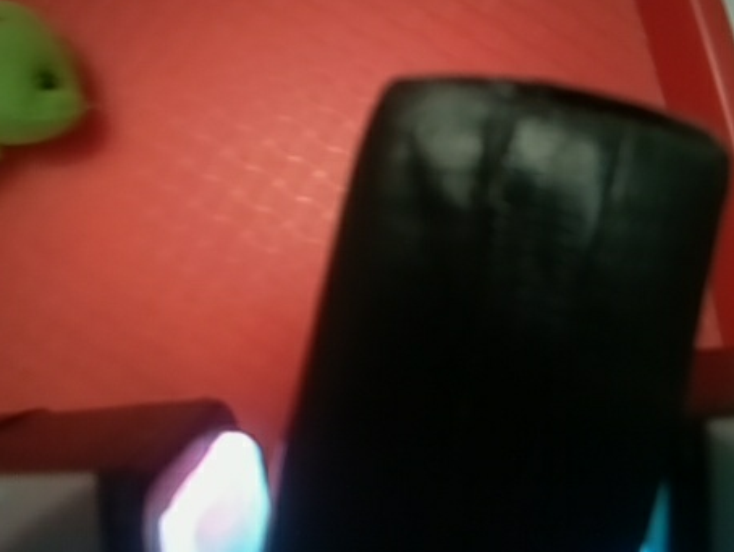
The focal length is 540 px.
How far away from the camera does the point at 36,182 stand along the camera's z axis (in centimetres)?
14.7

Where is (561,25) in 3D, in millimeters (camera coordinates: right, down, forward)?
(59, -76, 152)

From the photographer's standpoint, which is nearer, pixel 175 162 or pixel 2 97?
pixel 2 97

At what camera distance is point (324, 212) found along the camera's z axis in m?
0.150

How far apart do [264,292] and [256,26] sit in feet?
0.247

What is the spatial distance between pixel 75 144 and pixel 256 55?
2.21 inches

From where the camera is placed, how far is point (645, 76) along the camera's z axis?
0.504 feet

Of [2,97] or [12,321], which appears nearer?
[2,97]

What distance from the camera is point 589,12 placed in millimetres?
153

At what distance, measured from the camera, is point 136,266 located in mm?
148

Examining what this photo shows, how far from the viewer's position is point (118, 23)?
0.147 m

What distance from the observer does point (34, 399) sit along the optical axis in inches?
5.83

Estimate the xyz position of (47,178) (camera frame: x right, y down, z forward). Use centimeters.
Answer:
(-8.9, -2.7, 14.7)

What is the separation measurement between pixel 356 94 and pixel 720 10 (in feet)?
0.354

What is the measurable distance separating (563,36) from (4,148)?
0.540 ft

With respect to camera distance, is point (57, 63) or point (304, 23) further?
point (304, 23)

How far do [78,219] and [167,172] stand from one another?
2.8 centimetres

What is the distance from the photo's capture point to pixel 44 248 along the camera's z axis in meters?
0.147

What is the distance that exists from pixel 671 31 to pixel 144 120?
15.5 cm

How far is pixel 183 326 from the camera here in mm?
149

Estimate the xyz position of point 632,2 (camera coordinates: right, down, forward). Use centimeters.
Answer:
(8.2, -8.5, 15.3)
